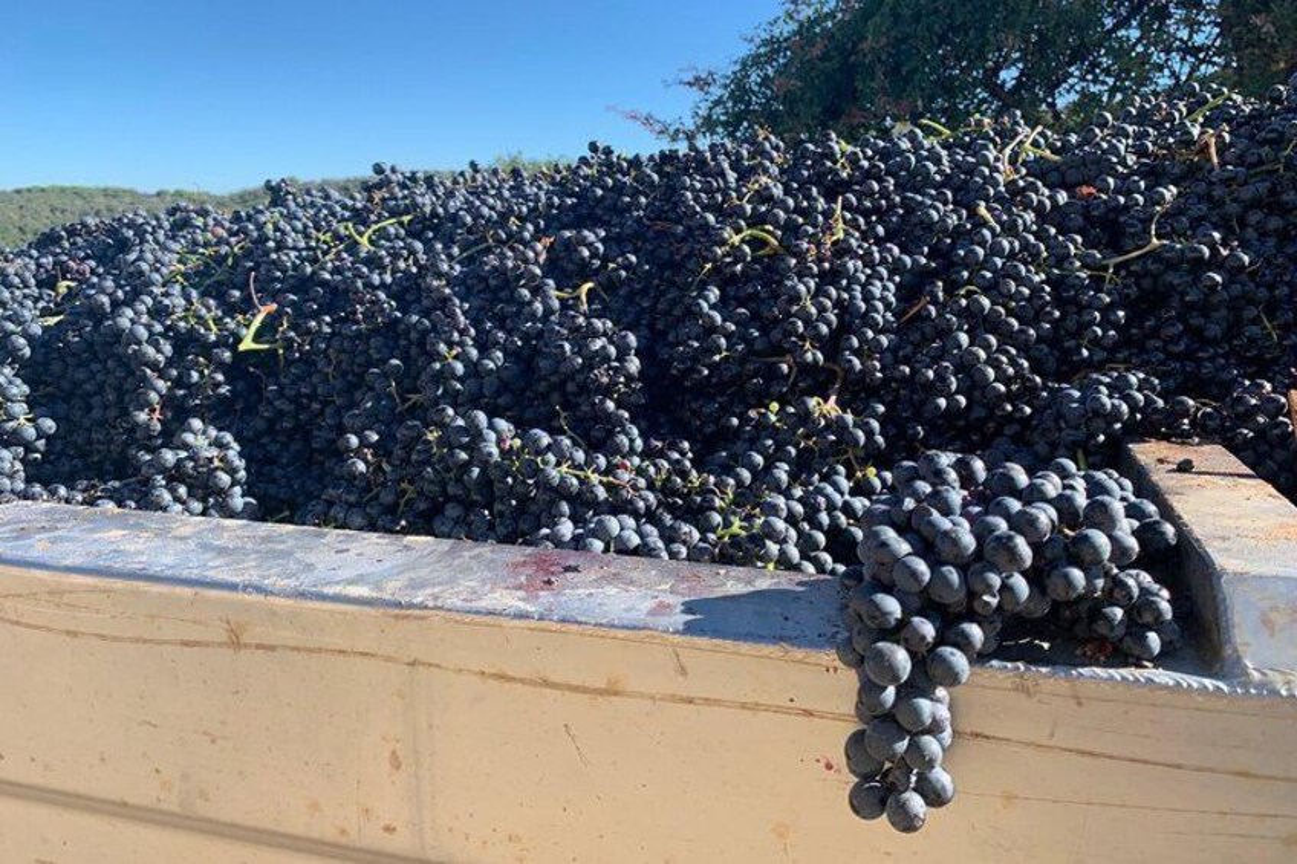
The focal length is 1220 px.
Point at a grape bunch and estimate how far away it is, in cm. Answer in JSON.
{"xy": [982, 598], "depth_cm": 40.4}
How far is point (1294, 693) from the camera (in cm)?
39.6
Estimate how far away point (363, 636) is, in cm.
48.9
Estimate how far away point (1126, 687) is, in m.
0.410
